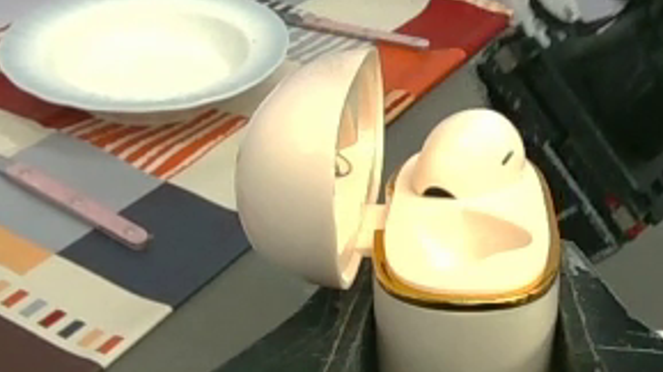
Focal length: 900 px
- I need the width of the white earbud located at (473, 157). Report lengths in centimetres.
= 1.3
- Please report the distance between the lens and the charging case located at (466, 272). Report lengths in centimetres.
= 10.1
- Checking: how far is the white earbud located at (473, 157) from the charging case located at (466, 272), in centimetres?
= 1.9
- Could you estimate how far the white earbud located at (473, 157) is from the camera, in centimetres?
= 11.5
